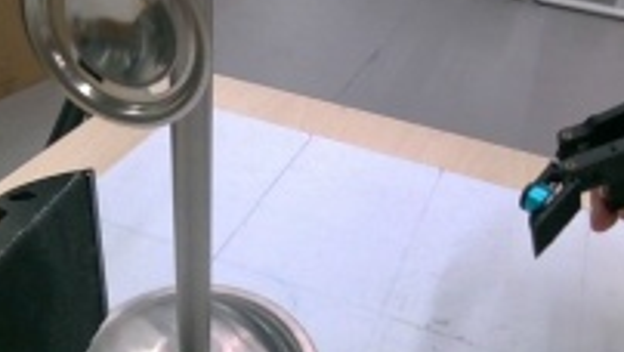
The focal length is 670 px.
Tell me the depth offset from the spot at pixel column 610, row 103 to the spot at pixel column 369, row 20. (in m) Answer in JSON. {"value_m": 0.43}
Tell me the depth offset from the spot at pixel column 149, row 47 to the spot at pixel column 115, row 279. (in m) Answer in JSON. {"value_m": 0.23}
Tell me the depth offset from the spot at pixel column 220, row 162 to the spot at pixel column 418, row 38. (in m) Answer in JSON. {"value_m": 1.96}
What depth does the camera see the spot at pixel column 505, row 137 at, in m? Answer in JSON. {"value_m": 1.97}
Find the distance between the spot at pixel column 220, row 162 and the spot at pixel column 505, row 137. (in m) Answer in JSON. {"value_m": 1.53}
Estimate how far the spot at pixel column 115, row 279 lies from the spot at pixel column 369, row 20 in the physical scene. (in m) Answer in JSON. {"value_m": 2.33}
